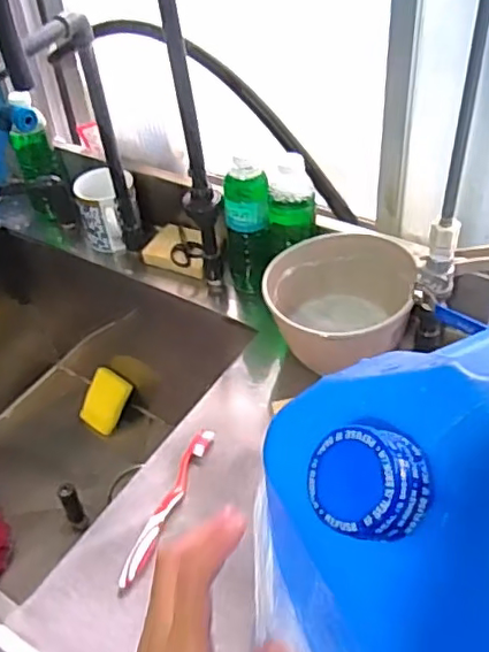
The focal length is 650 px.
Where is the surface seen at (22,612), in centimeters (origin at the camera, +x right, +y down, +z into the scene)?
(-21.0, 27.0, 62.3)

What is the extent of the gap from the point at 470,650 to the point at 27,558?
1011mm

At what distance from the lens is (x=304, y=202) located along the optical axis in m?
0.78

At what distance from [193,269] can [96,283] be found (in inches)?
16.12

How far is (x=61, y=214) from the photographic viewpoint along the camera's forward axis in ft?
3.49

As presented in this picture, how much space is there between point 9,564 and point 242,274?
23.90 inches

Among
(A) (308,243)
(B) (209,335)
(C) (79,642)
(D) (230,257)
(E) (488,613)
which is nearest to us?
(E) (488,613)

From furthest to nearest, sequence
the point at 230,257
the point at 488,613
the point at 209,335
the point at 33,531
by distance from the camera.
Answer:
1. the point at 209,335
2. the point at 33,531
3. the point at 230,257
4. the point at 488,613

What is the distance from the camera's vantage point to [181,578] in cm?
34.3

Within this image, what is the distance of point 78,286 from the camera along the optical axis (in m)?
1.26

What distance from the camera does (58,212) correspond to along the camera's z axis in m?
1.06

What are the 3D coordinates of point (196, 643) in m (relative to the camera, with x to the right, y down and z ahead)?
(-0.024, 0.158, 0.331)

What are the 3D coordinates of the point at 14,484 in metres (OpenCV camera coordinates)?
(-0.402, 0.276, 1.142)

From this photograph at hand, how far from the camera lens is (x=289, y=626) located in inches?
13.17

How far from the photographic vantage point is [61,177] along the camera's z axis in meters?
1.03

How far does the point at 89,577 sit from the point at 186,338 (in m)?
0.76

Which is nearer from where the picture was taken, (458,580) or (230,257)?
(458,580)

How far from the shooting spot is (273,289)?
792 mm

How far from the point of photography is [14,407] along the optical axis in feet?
4.11

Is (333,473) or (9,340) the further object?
(9,340)

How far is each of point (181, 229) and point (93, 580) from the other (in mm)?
521

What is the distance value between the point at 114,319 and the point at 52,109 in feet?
1.38
